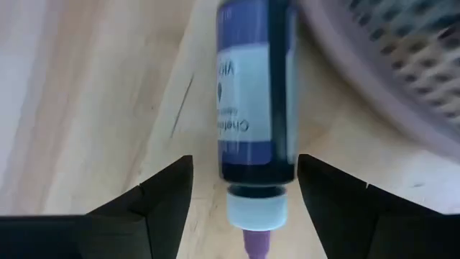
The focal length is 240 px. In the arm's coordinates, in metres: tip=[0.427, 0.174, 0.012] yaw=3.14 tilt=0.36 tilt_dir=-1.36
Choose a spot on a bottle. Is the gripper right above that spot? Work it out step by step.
Bottle: at (256, 21)
Where the gripper would land: (251, 167)
Offset right in the picture ~ 0.002 m
Offset up in the picture ~ 0.059 m
Picture right, in the arm's axes = (cos(yaw), sin(yaw)) = (cos(3.14), sin(3.14)) = (-1.000, 0.002)
Picture up, in the arm's axes = (-sin(yaw), cos(yaw)) = (-0.002, -1.000)
Move = offset right * picture right + offset up * picture up = 0.002 * (-1.000, 0.002) + 0.059 * (-0.002, -1.000) = (-0.002, -0.059) m
Goal = tip + move = (0.427, 0.174) + (-0.002, -0.059) = (0.425, 0.115) m
Distance to move = sqrt((-0.002)**2 + (-0.059)**2) = 0.059 m
Lined up (within 0.02 m)? 0.059 >= 0.02, so no
